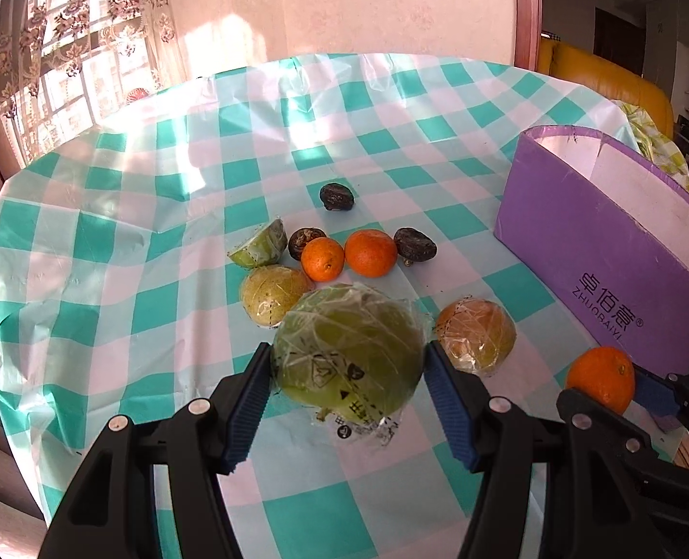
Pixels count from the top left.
How far does pixel column 287, row 252 sit from pixel column 258, row 311?
[1] 54.5 cm [2] 29.5 cm [3] 16.0 cm [4] 8.6 cm
[4] 8.6 cm
Range to pixel column 486, row 88?
[1] 100.1 cm [2] 45.8 cm
[2] 45.8 cm
Which is farther from the spot the photo was taken from, pixel column 258, row 311 or pixel column 112, row 139?
[1] pixel column 258, row 311 [2] pixel column 112, row 139
[2] pixel column 112, row 139
Please report the distance between the lens and pixel column 549, row 202.
[1] 20.3 cm [2] 37.1 cm [3] 11.1 cm [4] 6.1 cm
[1] 20.3 cm
Which is closer to the camera if you compare pixel column 483, row 184 and pixel column 287, row 252?
[1] pixel column 483, row 184 [2] pixel column 287, row 252
[2] pixel column 287, row 252
Less than 20 cm from the camera: is that where pixel column 314, row 163 is?
[1] No [2] Yes
[1] No
What is the Euclidean distance between pixel column 483, row 184 and pixel column 314, row 163?
[1] 10.1 cm [2] 16.0 cm [3] 25.3 cm [4] 40.1 cm
[3] 25.3 cm
